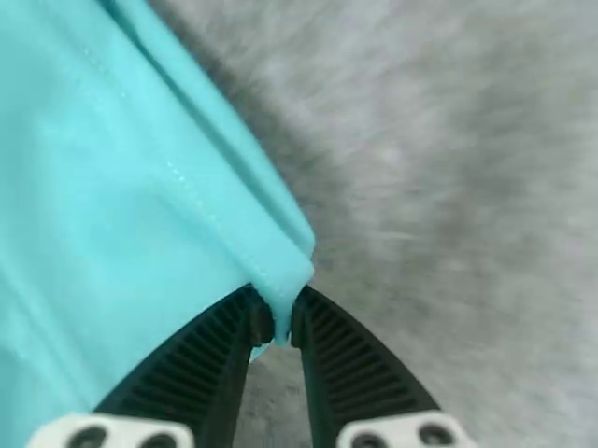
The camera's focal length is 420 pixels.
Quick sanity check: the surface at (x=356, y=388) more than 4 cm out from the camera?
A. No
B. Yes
B
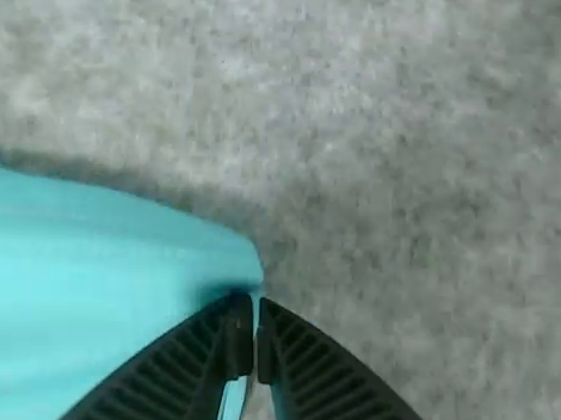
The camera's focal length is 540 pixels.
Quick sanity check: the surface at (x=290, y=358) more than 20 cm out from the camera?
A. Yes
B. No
B
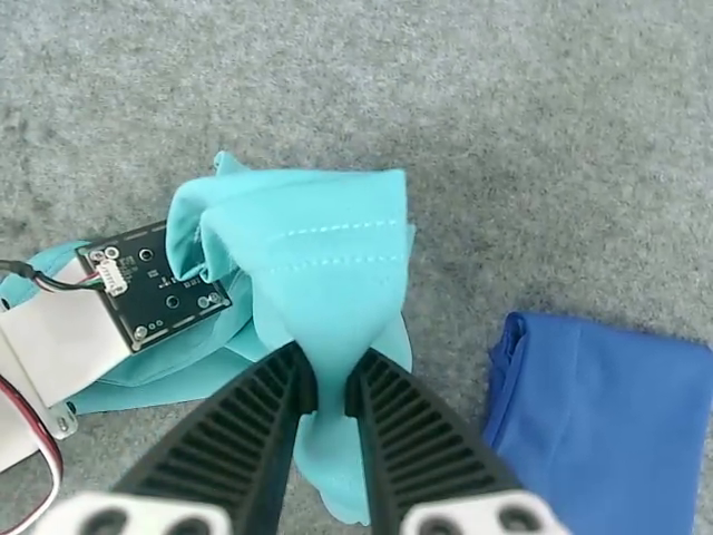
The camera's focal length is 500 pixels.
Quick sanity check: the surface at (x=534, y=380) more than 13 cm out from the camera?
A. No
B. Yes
B
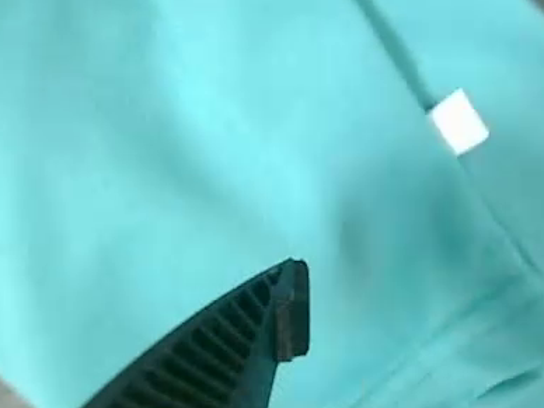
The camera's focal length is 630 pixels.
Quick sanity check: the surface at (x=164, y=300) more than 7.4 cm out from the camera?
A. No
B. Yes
B
